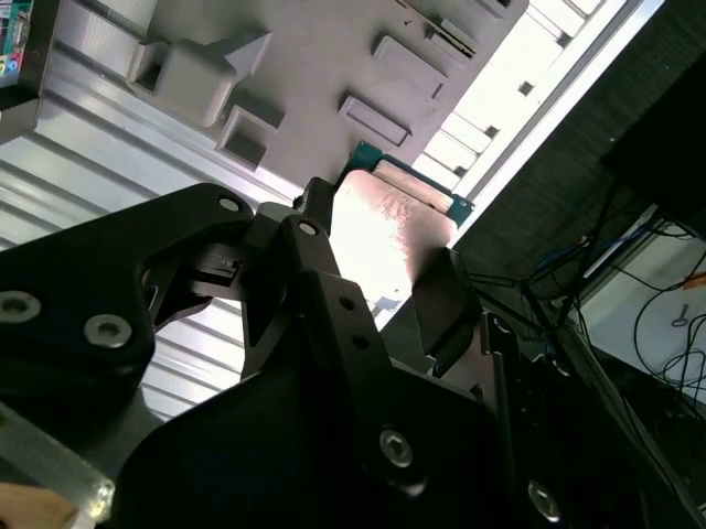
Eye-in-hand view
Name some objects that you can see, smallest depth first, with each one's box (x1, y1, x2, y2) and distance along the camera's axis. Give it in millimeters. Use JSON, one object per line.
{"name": "silver screw", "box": [84, 314, 132, 348], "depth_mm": 65}
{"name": "silver screw", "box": [379, 430, 413, 468], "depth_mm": 66}
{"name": "silver screw", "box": [527, 481, 560, 522], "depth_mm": 70}
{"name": "silver screw", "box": [220, 198, 239, 212], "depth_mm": 109}

